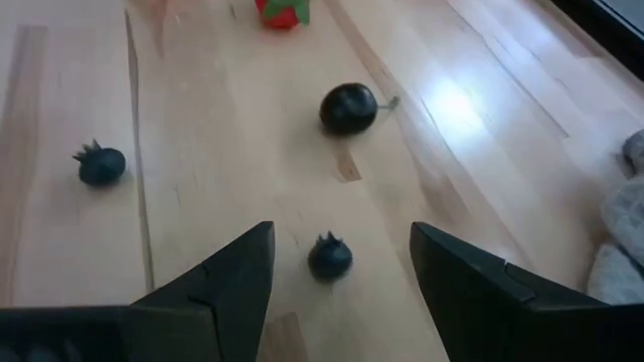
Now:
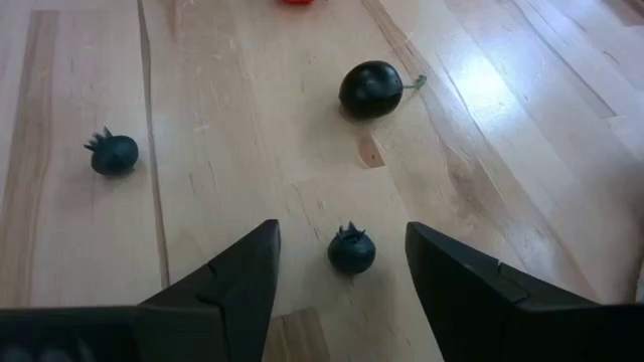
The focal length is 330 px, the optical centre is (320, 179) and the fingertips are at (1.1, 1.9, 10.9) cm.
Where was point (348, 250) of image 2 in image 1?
[327, 257]
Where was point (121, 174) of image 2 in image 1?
[107, 185]
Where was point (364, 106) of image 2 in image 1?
[342, 124]
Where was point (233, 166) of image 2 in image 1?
[218, 178]
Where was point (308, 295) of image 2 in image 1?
[289, 301]
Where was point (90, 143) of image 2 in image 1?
[78, 154]
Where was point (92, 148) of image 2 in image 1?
[79, 159]
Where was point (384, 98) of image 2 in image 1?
[361, 117]
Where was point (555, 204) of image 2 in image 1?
[516, 215]
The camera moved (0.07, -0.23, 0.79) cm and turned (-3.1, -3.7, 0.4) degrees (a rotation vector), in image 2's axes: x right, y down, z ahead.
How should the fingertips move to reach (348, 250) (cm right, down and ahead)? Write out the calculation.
Match in image 1: (327, 257)
Lens distortion: small
Without the rotation = (327, 257) rotated by (3.1, 3.7, -0.4) degrees = (349, 238)
Disparity in y = 238 - 250 = -12 px
Pixels from centre = 238 - 179 = 59 px
Depth = (focal length * move down - pixels from centre * move ahead) / disparity = (330 * (-0.23) - 59 * 0.79) / (-12) = (-75.9 - 46.61) / (-12) = -122.51 / (-12) = 10.2 cm
Right of the camera = (x - centre x) * depth / focal length = (348 - 320) * 10.2 / 330 = 0.9 cm
Down from the camera = (y - centre y) * depth / focal length = (250 - 179) * 10.2 / 330 = 2.2 cm
From the fingertips = (right, down, depth) - fingertips = (0.9, 2.2, 10.2) - (1.1, 1.9, 10.9) = (-0.2, 0.3, -0.7) cm
Between the fingers? yes
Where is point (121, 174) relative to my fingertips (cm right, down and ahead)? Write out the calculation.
Match in image 1: (107, 185)
Lens distortion: small
Without the rotation = (107, 185) rotated by (3.1, 3.7, -0.4) degrees = (136, 169)
Disparity in x = 136 - 121 = 15 px
Pixels from centre = 136 - 320 = -184 px
Depth = (focal length * move right - pixels from centre * move ahead) / disparity = (330 * 0.07 - (-184) * 0.79) / 15 = (23.1 - (-145.36)) / 15 = 168.46 / 15 = 11.2 cm
Right of the camera = (x - centre x) * depth / focal length = (121 - 320) * 11.2 / 330 = -6.8 cm
Down from the camera = (y - centre y) * depth / focal length = (174 - 179) * 11.2 / 330 = -0.2 cm
From the fingertips = (right, down, depth) - fingertips = (-6.8, -0.2, 11.2) - (1.1, 1.9, 10.9) = (-7.9, -2.1, 0.3) cm
Between the fingers? no
